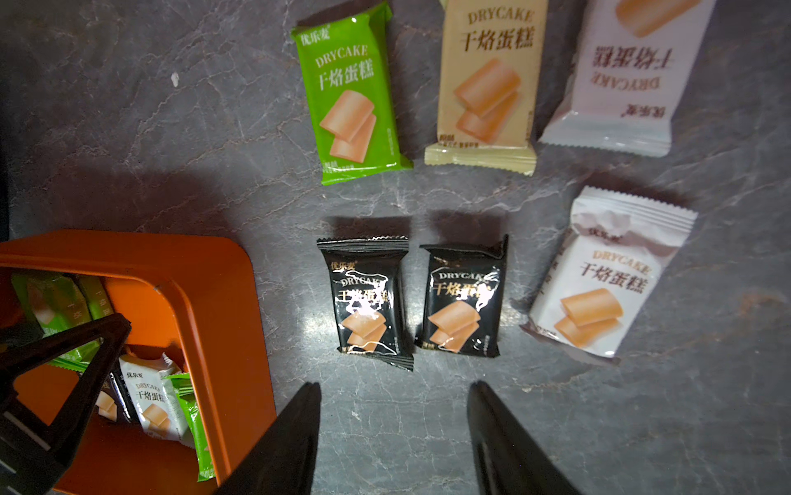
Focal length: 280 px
Does the white packet located at (627,234) sit sideways between the black packet located at (465,284) and the image's left edge?
Answer:
No
For someone standing opposite the camera and facing it, is the green packet located at (342,48) to their left or right of the black packet located at (465,284)?
Answer:
Right
If this photo were rotated 180 degrees, which would then sit nearer the top edge, the green packet located at (342,48) or the black packet located at (465,284)?
Answer:
The black packet
Turn the image upside down: which of the green packet located at (342,48) or the white packet located at (627,234) would now appear lower?
Answer:
The green packet
Seen from the reverse side of a transparent slide of this photo, which side of the green packet located at (342,48) is the white packet located at (627,234) on: left or right?
Answer:
Left
